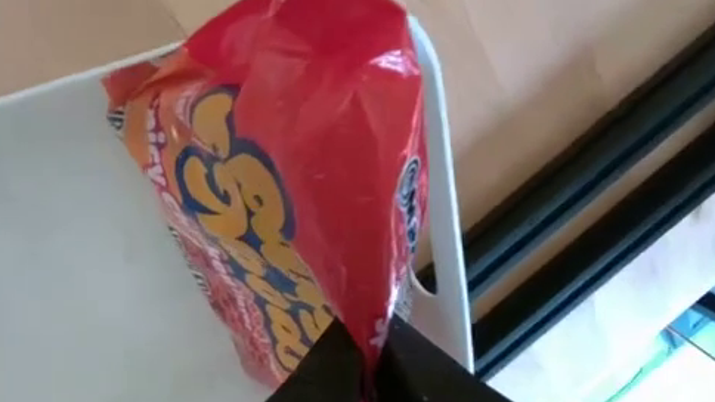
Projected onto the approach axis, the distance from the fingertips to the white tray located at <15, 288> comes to 66 millimeters.
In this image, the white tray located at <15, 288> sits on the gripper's left.
